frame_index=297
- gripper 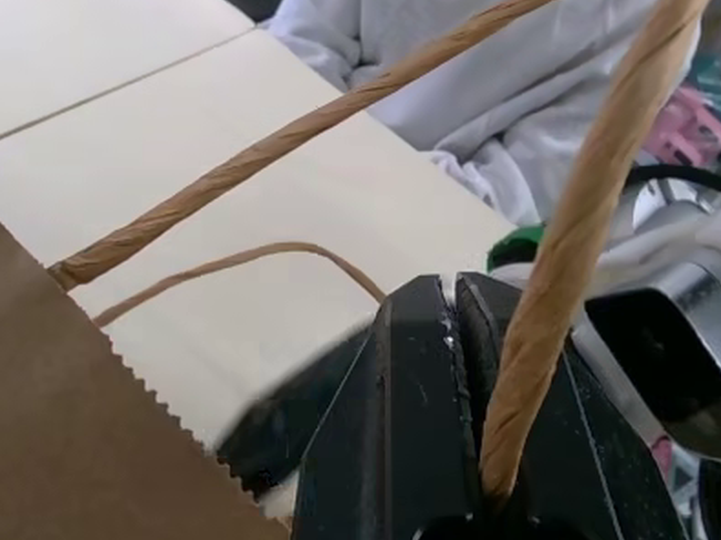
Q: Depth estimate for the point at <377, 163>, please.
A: Somewhere near 61.8 centimetres.
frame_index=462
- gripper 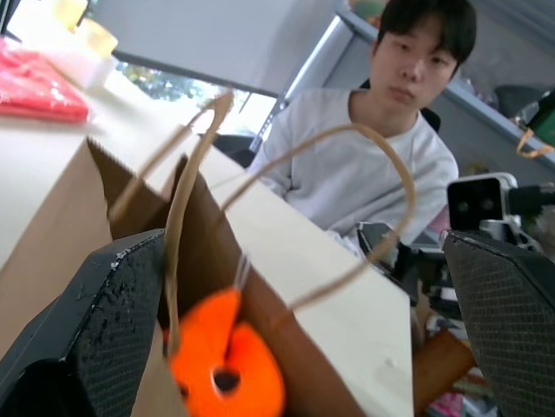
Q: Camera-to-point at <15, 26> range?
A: Somewhere near 59.6 centimetres.
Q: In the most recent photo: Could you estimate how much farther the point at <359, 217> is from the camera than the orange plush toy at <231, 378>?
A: The gap is 75.3 centimetres.
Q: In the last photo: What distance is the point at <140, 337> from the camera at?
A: It's about 8.1 centimetres away.
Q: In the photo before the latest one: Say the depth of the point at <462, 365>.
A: Its depth is about 7.2 centimetres.
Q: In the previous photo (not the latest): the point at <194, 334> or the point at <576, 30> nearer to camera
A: The point at <194, 334> is closest.
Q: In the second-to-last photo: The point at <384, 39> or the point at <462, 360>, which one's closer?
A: Looks like the point at <462, 360>.
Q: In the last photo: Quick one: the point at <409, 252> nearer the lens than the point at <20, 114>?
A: Yes
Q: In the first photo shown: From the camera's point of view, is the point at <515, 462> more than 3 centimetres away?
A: Yes
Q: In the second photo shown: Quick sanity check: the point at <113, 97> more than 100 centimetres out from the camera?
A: No
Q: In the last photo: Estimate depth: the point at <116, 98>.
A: That's 69.2 centimetres.
